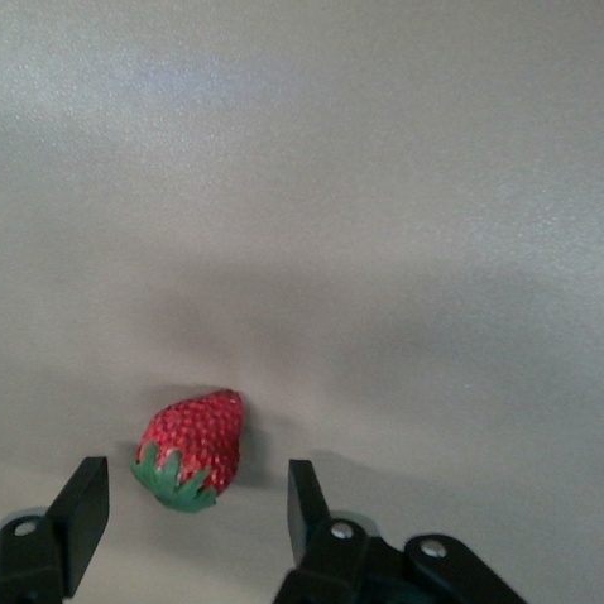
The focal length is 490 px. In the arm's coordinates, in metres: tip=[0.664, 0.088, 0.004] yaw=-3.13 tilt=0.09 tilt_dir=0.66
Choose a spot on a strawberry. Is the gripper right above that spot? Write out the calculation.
Strawberry: pixel (186, 461)
Going straight down, the gripper lands at: (201, 483)
Gap right in the picture ≈ -0.001 m
Gap up in the picture ≈ 0.021 m
Picture right, in the arm's axes = (cos(yaw), sin(yaw)) = (cos(-3.13), sin(-3.13)) = (-1.000, -0.012)
Picture up, in the arm's axes = (-sin(yaw), cos(yaw)) = (0.012, -1.000)
Move = gap right × picture right + gap up × picture up = -0.001 × (-1.000, -0.012) + 0.021 × (0.012, -1.000) = (0.001, -0.021) m
New position = tip + move = (0.664, 0.088) + (0.001, -0.021) = (0.665, 0.067) m
Length of the move = √(0.001² + (-0.021)²) = 0.021 m
Lined up (within 0.02 m)? 0.021 ≥ 0.02, so no
